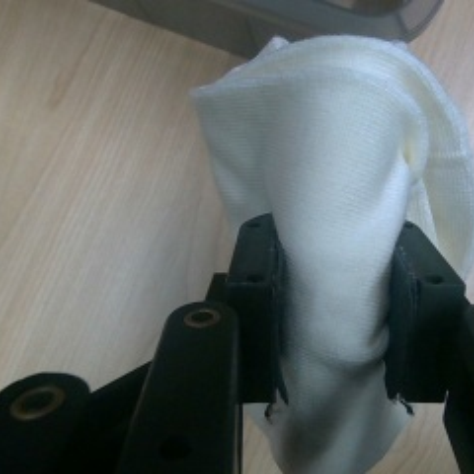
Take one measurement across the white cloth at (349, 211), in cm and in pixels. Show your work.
Actual size ≈ 9.3 cm
Edges: (315, 40), (395, 435)
Size in pixels = sqrt((395 - 315)^2 + (435 - 40)^2) = 403 px
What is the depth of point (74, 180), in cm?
22.5
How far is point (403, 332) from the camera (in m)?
0.082
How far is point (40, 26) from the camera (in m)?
0.229
